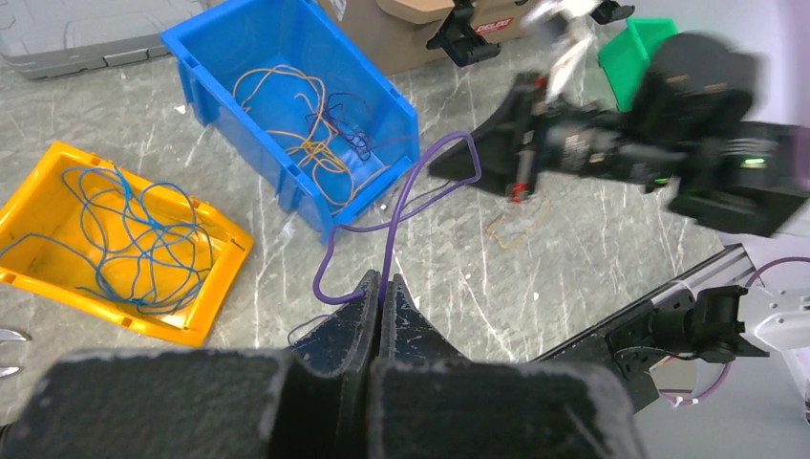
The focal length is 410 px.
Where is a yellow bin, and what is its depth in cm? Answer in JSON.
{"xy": [40, 268], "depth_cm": 38.2}
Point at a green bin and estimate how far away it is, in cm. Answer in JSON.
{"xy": [626, 54], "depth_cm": 69.3}
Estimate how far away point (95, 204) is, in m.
0.397
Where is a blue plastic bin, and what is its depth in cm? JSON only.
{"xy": [251, 33], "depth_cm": 44.8}
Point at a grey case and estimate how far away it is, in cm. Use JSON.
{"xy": [66, 37], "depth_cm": 40.2}
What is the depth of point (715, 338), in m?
0.508
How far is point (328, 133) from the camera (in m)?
0.517
